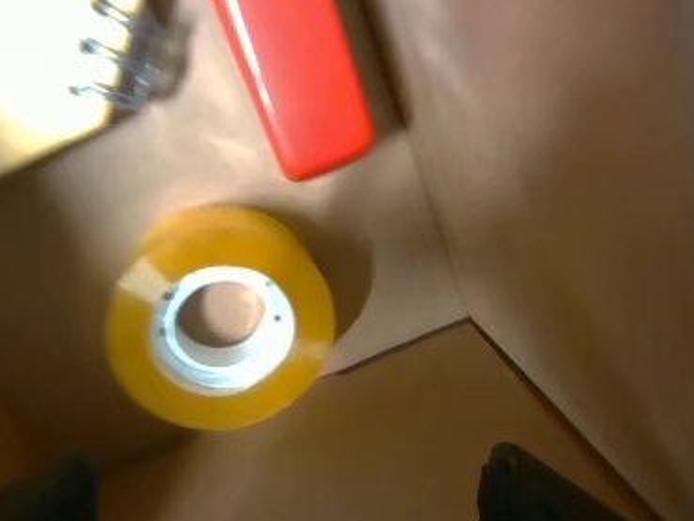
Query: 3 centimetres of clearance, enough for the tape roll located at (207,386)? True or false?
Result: False.
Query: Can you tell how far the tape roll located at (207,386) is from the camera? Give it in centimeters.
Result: Around 15.8 centimetres.
